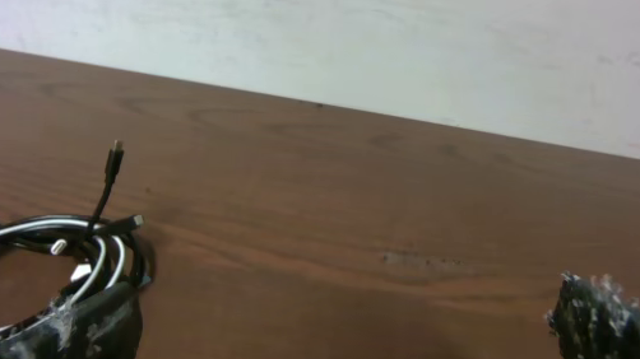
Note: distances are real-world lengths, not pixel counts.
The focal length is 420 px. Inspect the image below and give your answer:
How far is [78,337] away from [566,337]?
9.9 cm

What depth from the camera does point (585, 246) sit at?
1.303ft

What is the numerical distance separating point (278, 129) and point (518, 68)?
33.7 centimetres

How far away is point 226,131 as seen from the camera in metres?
0.514

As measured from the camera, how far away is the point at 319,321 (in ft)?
0.966

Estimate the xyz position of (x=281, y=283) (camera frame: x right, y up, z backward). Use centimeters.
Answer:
(-2.9, -8.0, -32.1)

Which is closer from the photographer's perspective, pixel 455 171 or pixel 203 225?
pixel 203 225

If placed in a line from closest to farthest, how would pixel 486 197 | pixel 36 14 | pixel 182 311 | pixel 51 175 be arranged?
pixel 182 311
pixel 51 175
pixel 486 197
pixel 36 14

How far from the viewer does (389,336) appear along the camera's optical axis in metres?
0.290

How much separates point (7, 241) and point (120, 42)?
403 mm

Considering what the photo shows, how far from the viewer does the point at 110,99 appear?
1.818ft

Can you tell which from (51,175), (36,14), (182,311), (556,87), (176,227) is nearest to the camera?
(182,311)

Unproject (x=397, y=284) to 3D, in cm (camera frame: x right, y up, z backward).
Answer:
(6.2, -8.5, -33.1)

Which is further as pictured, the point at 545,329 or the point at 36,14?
the point at 36,14

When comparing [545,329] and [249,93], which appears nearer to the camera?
[545,329]

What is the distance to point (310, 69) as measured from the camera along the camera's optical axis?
0.599 m

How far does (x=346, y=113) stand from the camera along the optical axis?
59.8 centimetres

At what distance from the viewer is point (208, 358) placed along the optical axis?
263 millimetres

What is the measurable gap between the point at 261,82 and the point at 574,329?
1.911 feet

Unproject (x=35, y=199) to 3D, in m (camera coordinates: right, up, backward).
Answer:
(-0.251, -0.017, -0.375)

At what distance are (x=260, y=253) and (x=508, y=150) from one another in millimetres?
385

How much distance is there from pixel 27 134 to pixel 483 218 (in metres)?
0.498

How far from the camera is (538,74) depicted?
0.554 metres
